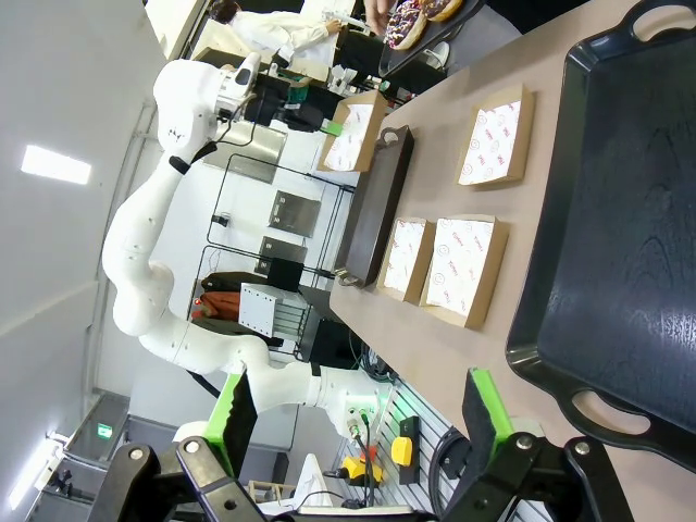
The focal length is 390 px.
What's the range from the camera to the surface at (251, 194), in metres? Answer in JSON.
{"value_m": 4.116}
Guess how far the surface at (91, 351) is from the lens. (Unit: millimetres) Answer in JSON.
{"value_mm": 3437}
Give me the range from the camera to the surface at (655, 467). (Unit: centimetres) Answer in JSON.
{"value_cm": 20.8}
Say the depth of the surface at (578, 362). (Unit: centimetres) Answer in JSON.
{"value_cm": 31.7}
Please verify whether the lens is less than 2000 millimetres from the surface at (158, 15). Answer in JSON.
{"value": false}
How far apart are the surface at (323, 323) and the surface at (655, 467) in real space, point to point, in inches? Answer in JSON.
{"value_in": 62.8}
